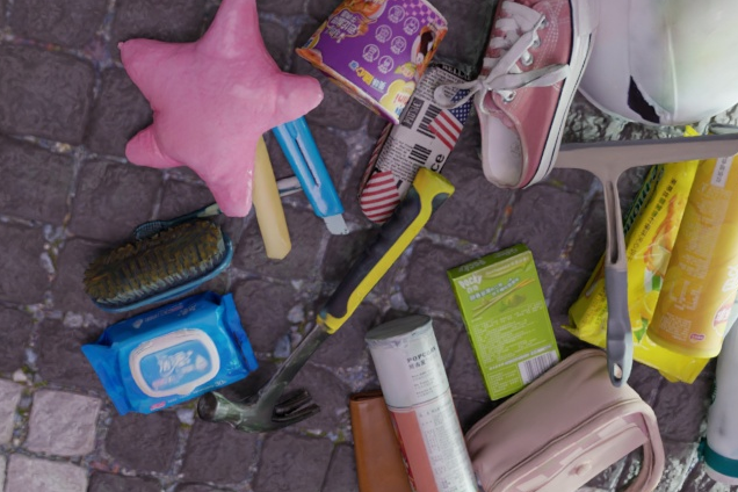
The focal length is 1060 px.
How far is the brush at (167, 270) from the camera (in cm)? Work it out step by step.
Opposite edges: (83, 286), (231, 244)
Real size parallel to the image plane ≈ 14.6 cm
Size in the image = √((231 - 83)² + (286 - 244)²) = 154 px
Distance = focal length · real size / size in the image = 1060 · 14.6 / 154 = 100.5 cm
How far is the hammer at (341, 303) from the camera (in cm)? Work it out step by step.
Opposite edges: (454, 187), (226, 423)
Real size parallel to the image plane ≈ 31.7 cm
Size in the image = √((454 - 226)² + (423 - 187)²) = 328 px
Distance = focal length · real size / size in the image = 1060 · 31.7 / 328 = 102.4 cm
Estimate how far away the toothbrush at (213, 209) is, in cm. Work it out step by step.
Opposite edges: (133, 231), (299, 182)
Real size parallel to the image plane ≈ 16.5 cm
Size in the image = √((299 - 133)² + (231 - 182)²) = 173 px
Distance = focal length · real size / size in the image = 1060 · 16.5 / 173 = 101.1 cm
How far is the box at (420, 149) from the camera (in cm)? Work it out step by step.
Opposite edges: (464, 76), (365, 217)
Real size parallel to the image plane ≈ 16.3 cm
Size in the image = √((464 - 365)² + (217 - 76)²) = 172 px
Distance = focal length · real size / size in the image = 1060 · 16.3 / 172 = 100.5 cm
